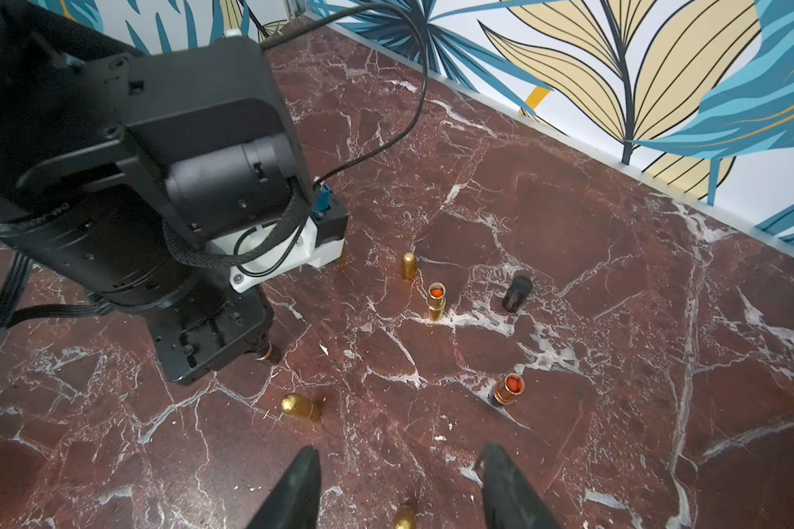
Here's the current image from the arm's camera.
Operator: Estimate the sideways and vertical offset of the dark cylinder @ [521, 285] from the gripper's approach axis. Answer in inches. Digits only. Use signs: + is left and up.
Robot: (-4.8, -3.3)
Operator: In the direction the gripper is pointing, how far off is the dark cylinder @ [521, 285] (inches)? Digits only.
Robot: 9.4
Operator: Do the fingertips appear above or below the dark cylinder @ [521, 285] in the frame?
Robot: below
